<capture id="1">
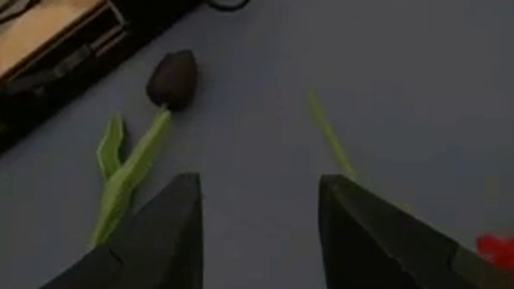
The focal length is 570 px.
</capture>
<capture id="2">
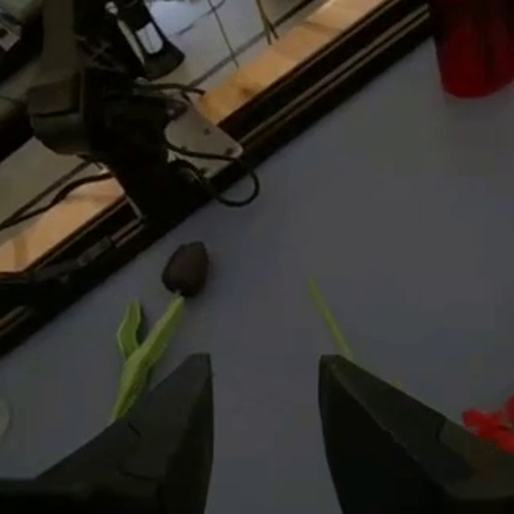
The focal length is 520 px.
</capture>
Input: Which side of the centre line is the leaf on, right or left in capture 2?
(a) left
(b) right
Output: (a) left
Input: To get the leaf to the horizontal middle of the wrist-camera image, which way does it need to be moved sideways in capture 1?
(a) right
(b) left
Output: (a) right
